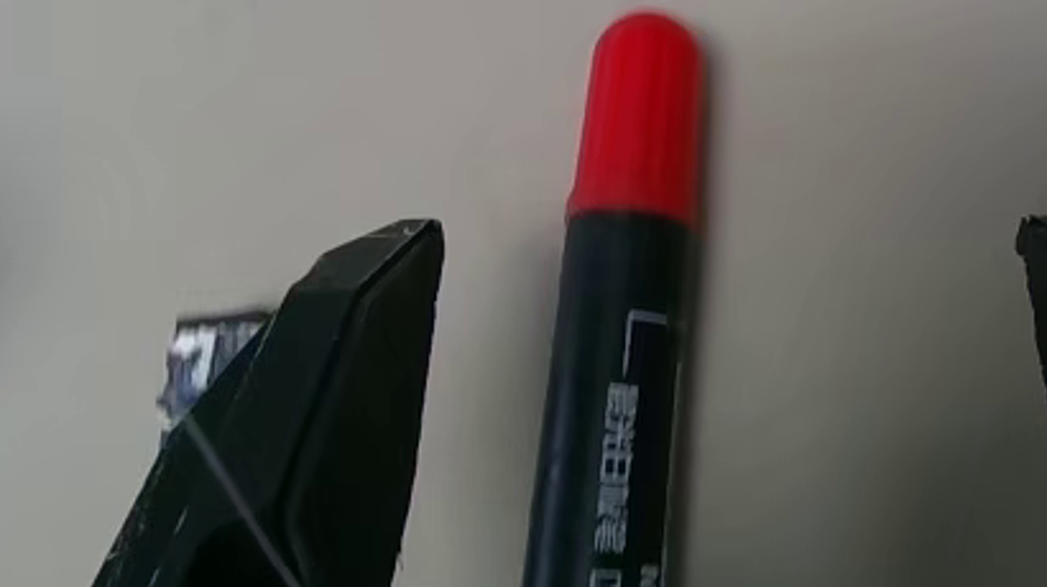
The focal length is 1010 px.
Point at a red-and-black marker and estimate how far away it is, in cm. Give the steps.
Pixel: (634, 146)
Edge pixels: (556, 314), (686, 327)
Apparent size = sqrt((686 - 556)^2 + (327 - 314)^2) = 131 px
Physical size: about 1.9 cm
Depth = focal length * physical size / apparent size = 1010 * 1.9 / 131 = 14.6 cm
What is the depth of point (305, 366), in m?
0.089
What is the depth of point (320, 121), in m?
0.167
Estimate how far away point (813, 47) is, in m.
0.159
